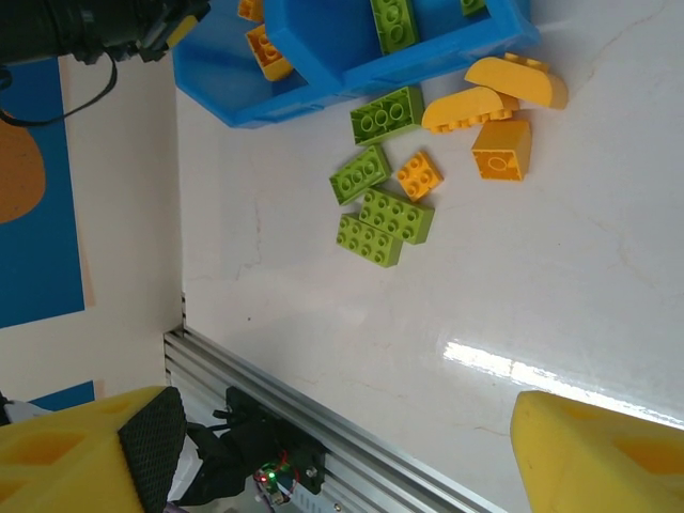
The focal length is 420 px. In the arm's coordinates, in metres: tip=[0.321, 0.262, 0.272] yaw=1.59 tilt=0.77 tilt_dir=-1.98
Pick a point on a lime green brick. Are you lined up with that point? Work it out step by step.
Lime green brick: at (388, 213)
Spot straight below the gripper: (596, 258)
Offset right in the picture ≈ -0.161 m
Offset up in the picture ≈ 0.024 m
Picture right, in the arm's axes = (cos(yaw), sin(yaw)) = (cos(1.59), sin(1.59)) = (-0.019, 1.000)
Picture up, in the arm's axes = (-sin(yaw), cos(yaw)) = (-1.000, -0.019)
Move = offset right · picture right + offset up · picture up = -0.161 · (-0.019, 1.000) + 0.024 · (-1.000, -0.019) = (-0.021, -0.161) m
New position = tip + move = (0.321, 0.262) + (-0.021, -0.161) = (0.300, 0.101) m
Distance to move = √((-0.021)² + (-0.161)²) = 0.162 m
Lined up (within 0.02 m)? 0.162 ≥ 0.02, so no
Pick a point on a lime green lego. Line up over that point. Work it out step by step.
Lime green lego: at (395, 112)
Spot straight below the gripper: (596, 258)
Offset right in the picture ≈ -0.154 m
Offset up in the picture ≈ 0.109 m
Picture right, in the arm's axes = (cos(yaw), sin(yaw)) = (cos(1.59), sin(1.59)) = (-0.019, 1.000)
Picture up, in the arm's axes = (-sin(yaw), cos(yaw)) = (-1.000, -0.019)
Move = offset right · picture right + offset up · picture up = -0.154 · (-0.019, 1.000) + 0.109 · (-1.000, -0.019) = (-0.106, -0.156) m
New position = tip + move = (0.321, 0.262) + (-0.106, -0.156) = (0.215, 0.106) m
Distance to move = √((-0.106)² + (-0.156)²) = 0.189 m
Already lined up (within 0.02 m)? 0.189 ≥ 0.02, so no
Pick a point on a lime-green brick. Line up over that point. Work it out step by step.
Lime-green brick: at (367, 170)
Spot straight below the gripper: (596, 258)
Offset right in the picture ≈ -0.190 m
Offset up in the picture ≈ 0.062 m
Picture right, in the arm's axes = (cos(yaw), sin(yaw)) = (cos(1.59), sin(1.59)) = (-0.019, 1.000)
Picture up, in the arm's axes = (-sin(yaw), cos(yaw)) = (-1.000, -0.019)
Move = offset right · picture right + offset up · picture up = -0.190 · (-0.019, 1.000) + 0.062 · (-1.000, -0.019) = (-0.058, -0.191) m
New position = tip + move = (0.321, 0.262) + (-0.058, -0.191) = (0.263, 0.071) m
Distance to move = √((-0.058)² + (-0.191)²) = 0.200 m
Already lined up (within 0.02 m)? 0.200 ≥ 0.02, so no
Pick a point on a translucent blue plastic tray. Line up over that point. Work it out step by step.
Translucent blue plastic tray: at (326, 37)
Spot straight below the gripper: (596, 258)
Offset right in the picture ≈ -0.182 m
Offset up in the picture ≈ 0.161 m
Picture right, in the arm's axes = (cos(yaw), sin(yaw)) = (cos(1.59), sin(1.59)) = (-0.019, 1.000)
Picture up, in the arm's axes = (-sin(yaw), cos(yaw)) = (-1.000, -0.019)
Move = offset right · picture right + offset up · picture up = -0.182 · (-0.019, 1.000) + 0.161 · (-1.000, -0.019) = (-0.158, -0.185) m
New position = tip + move = (0.321, 0.262) + (-0.158, -0.185) = (0.163, 0.077) m
Distance to move = √((-0.158)² + (-0.185)²) = 0.243 m
Already lined up (within 0.02 m)? 0.243 ≥ 0.02, so no
